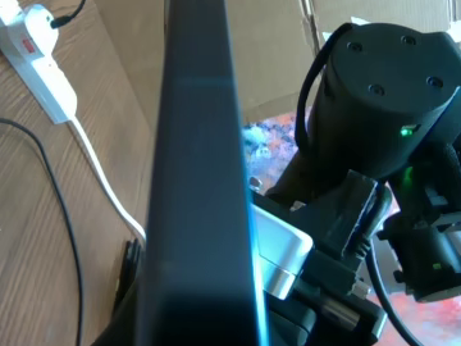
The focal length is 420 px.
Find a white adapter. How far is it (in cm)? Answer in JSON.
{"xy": [24, 36], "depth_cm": 45.8}
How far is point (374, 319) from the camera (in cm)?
18.1
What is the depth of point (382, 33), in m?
0.20
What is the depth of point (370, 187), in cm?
14.7
